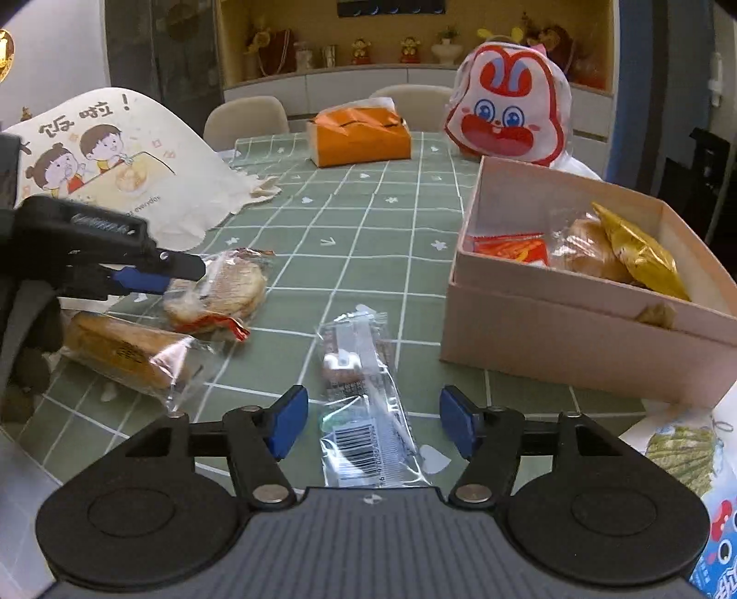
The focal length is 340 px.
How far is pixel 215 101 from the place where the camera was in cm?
130.5

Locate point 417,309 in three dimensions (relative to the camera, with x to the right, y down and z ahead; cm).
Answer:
(2.9, -0.1, 22.3)

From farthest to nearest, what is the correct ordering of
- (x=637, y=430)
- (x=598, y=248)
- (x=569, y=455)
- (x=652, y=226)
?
(x=652, y=226)
(x=598, y=248)
(x=637, y=430)
(x=569, y=455)

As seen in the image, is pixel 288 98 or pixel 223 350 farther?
pixel 288 98

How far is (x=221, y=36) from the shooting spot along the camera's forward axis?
1.055m

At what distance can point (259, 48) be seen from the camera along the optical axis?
4.029ft

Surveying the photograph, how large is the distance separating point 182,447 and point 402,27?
1693 millimetres

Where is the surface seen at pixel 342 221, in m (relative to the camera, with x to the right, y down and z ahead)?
(-0.030, -0.090, 0.335)

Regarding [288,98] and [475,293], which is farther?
[288,98]

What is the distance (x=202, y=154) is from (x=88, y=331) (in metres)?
0.279

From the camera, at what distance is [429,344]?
19.8 cm

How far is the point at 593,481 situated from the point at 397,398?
104mm

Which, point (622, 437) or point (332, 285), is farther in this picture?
point (332, 285)

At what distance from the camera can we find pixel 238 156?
0.619 m

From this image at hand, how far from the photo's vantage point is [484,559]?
0.130 feet

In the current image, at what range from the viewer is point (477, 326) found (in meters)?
0.161

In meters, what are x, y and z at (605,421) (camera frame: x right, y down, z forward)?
(0.123, 0.058, 0.144)

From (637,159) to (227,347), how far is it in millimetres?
3300

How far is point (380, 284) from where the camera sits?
0.247 m

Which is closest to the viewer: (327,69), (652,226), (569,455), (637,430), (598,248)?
(569,455)

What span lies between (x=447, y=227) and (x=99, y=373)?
0.313 metres

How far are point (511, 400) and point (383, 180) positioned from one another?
35.3 centimetres

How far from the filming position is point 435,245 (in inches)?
11.42
